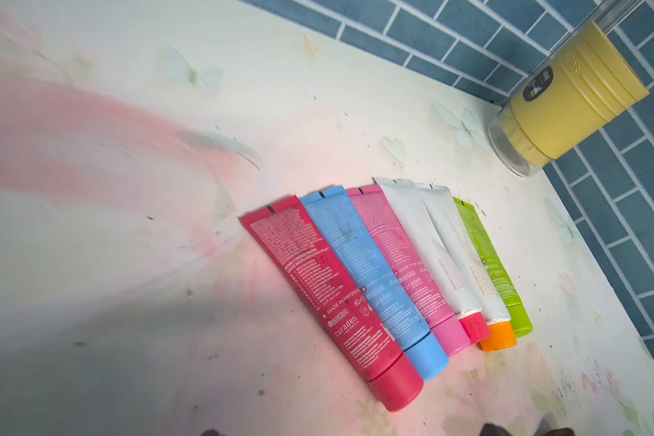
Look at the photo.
Please tell me the depth of the red tube at <328, 295> as seen from the camera.
A) 0.089 meters B) 0.043 meters C) 0.183 meters D) 0.375 meters
C
Please tell me how far I should go up or down in the end effector's frame to center on the blue tube at <346, 232>.
Up by 0.009 meters
How far laterally do the gripper fingers have to travel to be aligned with the red tube at <328, 295>?
Left by 0.017 meters
How far ahead along the tool axis is the blue tube at <346, 232> from the TCP?
A) 0.291 meters B) 0.139 meters
B
what sideways move puts the gripper in line with the blue tube at <346, 232>?
Left by 0.006 meters
